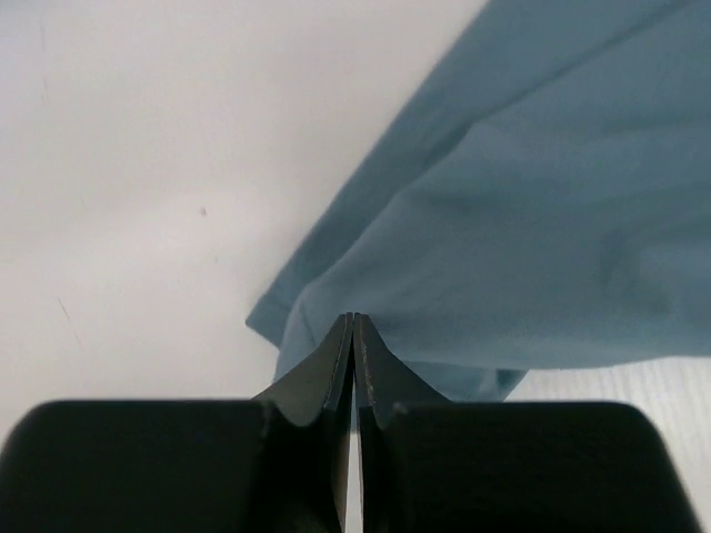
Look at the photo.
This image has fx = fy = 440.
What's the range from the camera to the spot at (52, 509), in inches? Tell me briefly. The spot at (52, 509) lies at roughly 1.2 inches from the camera.
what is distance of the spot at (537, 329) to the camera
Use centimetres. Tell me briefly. The spot at (537, 329) is at a depth of 21.4 centimetres.
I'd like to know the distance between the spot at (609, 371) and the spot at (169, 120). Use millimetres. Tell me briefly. The real-world distance between the spot at (609, 371) and the spot at (169, 120) is approximately 307 millimetres.
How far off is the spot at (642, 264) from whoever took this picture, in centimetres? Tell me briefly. The z-distance from the camera to the spot at (642, 264) is 20.1 centimetres.
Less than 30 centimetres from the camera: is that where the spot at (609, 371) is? Yes
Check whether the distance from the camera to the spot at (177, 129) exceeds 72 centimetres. No
